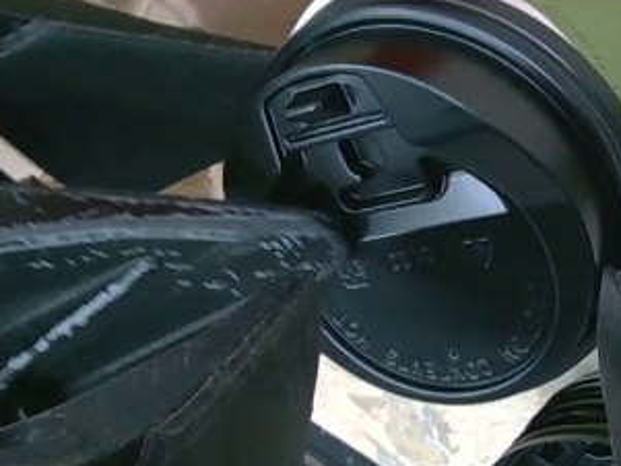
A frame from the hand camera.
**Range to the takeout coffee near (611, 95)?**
14 cm.

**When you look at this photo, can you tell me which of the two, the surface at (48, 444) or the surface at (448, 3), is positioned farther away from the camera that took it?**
The surface at (448, 3).

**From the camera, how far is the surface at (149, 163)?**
21 cm.

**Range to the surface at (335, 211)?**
16 cm.

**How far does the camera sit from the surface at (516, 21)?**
13 cm.

